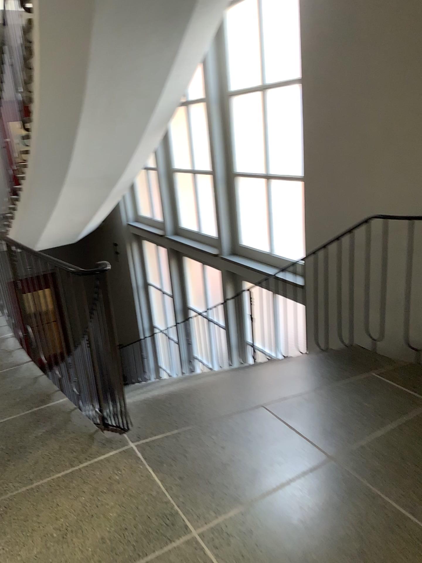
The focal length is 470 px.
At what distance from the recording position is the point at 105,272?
2441 millimetres

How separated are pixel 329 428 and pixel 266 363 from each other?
828 millimetres

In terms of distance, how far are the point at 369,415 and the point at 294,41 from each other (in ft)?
10.3

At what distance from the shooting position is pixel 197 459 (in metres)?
2.23

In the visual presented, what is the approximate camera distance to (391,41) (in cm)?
298

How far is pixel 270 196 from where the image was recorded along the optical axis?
486cm

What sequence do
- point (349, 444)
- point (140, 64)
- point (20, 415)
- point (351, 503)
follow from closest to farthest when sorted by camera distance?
point (351, 503) → point (349, 444) → point (20, 415) → point (140, 64)

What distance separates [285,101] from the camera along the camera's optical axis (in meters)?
4.30

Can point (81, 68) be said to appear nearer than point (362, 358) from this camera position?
No

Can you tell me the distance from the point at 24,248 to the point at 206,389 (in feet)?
4.67

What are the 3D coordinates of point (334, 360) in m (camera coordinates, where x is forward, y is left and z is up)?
(3.06, -0.80, -0.53)

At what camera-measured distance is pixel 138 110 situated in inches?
185

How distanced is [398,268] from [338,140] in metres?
1.07

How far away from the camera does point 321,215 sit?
3.91 meters

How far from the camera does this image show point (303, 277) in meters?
4.33

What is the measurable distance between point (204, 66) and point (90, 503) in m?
3.95

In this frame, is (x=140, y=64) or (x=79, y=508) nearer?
(x=79, y=508)

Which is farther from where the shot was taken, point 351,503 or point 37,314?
point 37,314

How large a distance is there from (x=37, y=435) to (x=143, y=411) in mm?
574

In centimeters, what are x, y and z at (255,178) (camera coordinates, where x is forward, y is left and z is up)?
(498, -46, 108)

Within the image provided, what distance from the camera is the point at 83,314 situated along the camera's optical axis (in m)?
2.65

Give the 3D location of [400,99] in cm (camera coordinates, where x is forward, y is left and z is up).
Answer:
(302, -121, 116)

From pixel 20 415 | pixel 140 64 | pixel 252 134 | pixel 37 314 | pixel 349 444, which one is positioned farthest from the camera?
pixel 252 134
